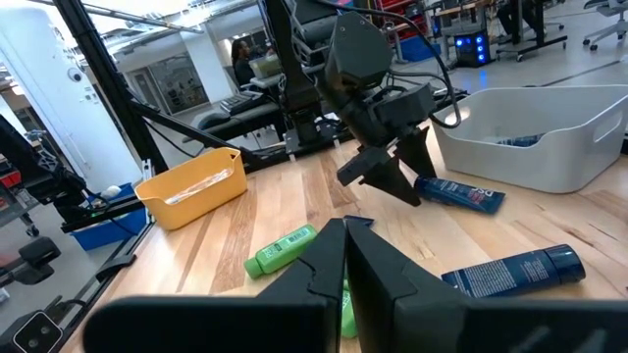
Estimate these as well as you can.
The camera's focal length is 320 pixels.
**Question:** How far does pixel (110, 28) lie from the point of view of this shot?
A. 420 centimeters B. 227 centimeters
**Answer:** A

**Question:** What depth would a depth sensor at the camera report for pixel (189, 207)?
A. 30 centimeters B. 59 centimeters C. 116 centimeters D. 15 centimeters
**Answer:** B

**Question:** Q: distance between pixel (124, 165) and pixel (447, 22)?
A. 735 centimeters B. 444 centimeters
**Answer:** B

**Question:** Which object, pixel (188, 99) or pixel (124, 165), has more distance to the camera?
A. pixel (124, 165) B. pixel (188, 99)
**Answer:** B

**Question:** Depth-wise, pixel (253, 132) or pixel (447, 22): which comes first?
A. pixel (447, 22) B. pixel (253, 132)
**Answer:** B

